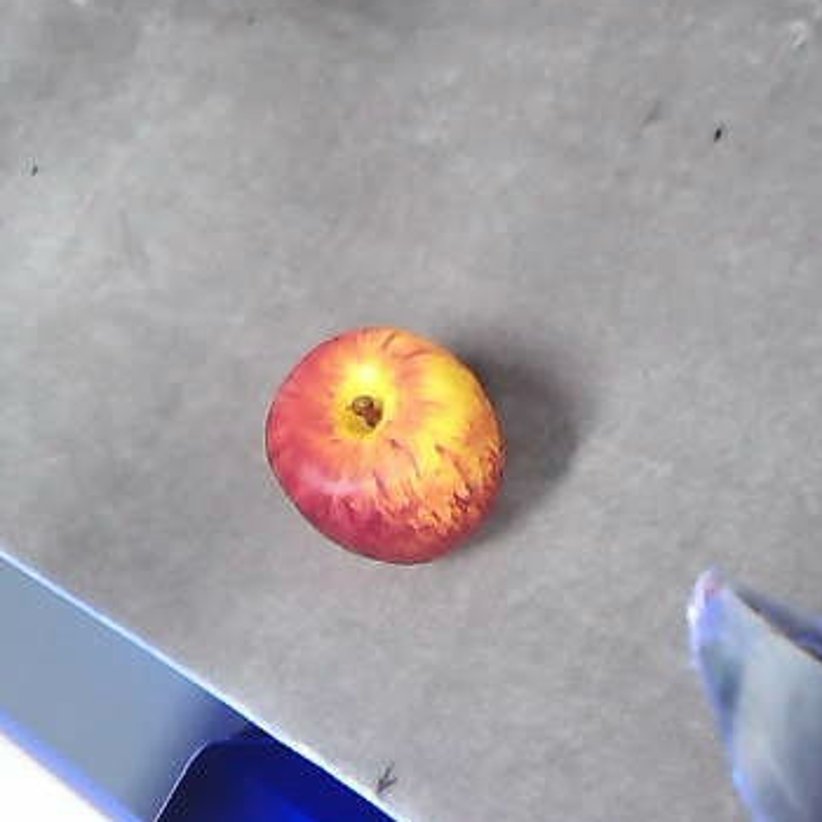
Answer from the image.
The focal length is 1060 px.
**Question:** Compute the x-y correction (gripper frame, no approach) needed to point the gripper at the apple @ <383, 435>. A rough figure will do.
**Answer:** 1 cm right, then 5 cm down

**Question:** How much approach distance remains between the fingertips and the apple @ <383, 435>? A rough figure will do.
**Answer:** about 17 cm

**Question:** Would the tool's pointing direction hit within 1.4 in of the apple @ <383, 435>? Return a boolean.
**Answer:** false

